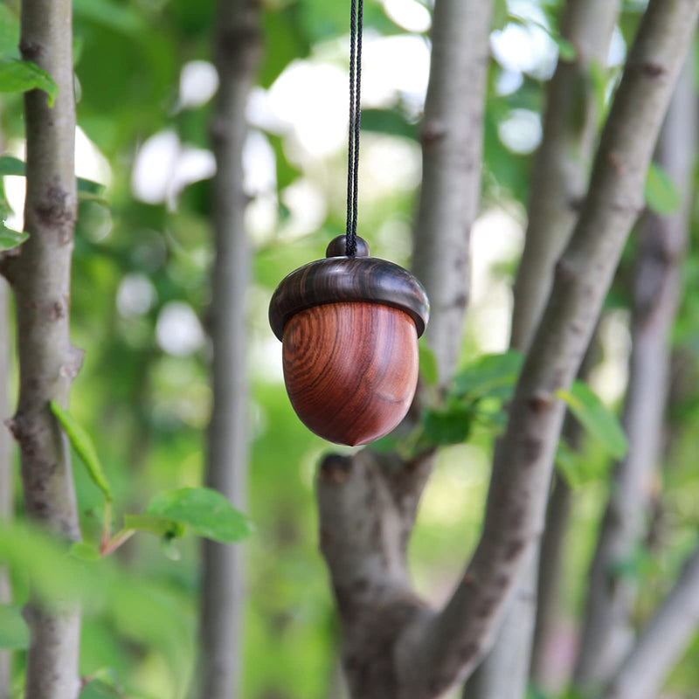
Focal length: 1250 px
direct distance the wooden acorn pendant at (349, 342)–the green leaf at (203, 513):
0.057m.
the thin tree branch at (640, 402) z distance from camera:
0.505m.
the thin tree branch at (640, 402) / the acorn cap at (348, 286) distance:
0.273m.
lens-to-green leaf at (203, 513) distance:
0.288m.
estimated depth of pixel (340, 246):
0.274m.
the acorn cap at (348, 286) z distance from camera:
0.261m.
